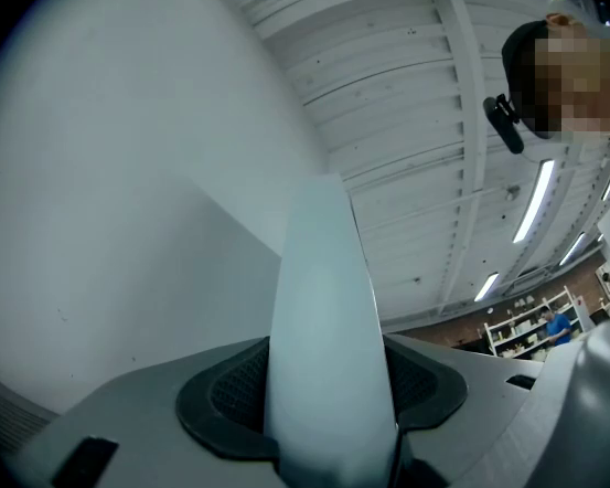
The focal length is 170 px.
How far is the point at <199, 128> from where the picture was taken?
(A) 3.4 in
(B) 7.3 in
B
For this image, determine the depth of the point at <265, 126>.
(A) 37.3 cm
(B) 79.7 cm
A
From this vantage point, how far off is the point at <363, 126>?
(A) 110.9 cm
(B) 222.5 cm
A
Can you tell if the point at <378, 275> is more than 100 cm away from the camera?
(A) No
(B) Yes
B
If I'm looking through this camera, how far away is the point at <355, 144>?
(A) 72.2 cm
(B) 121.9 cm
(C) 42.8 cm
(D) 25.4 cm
B
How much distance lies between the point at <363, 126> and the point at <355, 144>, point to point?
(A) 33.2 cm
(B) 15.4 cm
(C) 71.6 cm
B
